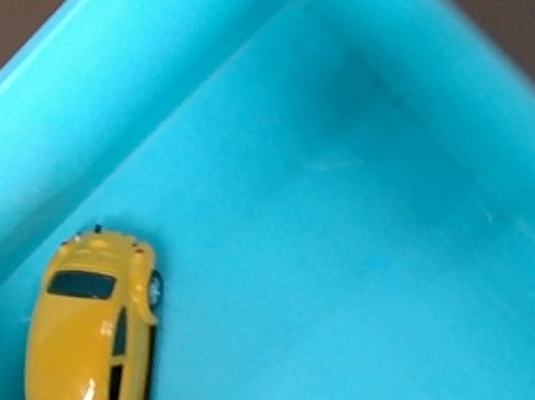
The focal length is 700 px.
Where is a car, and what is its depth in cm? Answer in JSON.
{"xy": [87, 363], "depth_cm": 26.4}
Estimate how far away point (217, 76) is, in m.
0.292
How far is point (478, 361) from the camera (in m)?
0.274
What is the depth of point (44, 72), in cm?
20.9
